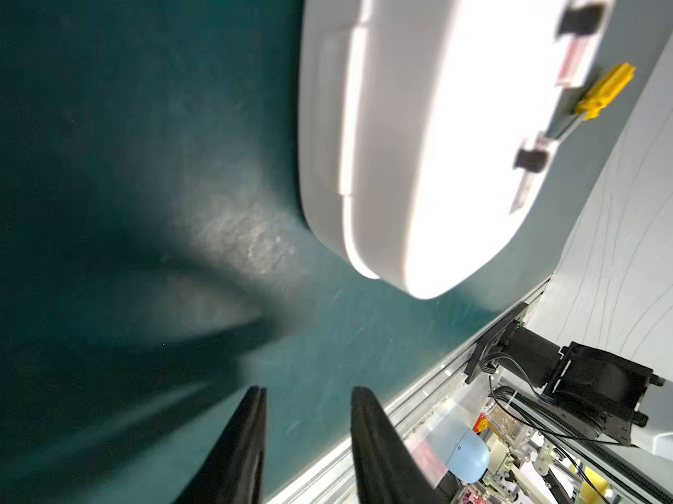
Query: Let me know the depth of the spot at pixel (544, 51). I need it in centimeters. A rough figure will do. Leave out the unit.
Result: 7
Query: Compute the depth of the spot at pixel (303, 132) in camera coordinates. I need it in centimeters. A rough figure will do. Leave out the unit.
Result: 7
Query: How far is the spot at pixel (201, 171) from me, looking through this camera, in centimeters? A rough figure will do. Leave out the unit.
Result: 6
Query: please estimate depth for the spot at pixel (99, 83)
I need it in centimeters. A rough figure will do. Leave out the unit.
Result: 4
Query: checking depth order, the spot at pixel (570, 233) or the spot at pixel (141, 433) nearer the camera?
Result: spot at pixel (141, 433)
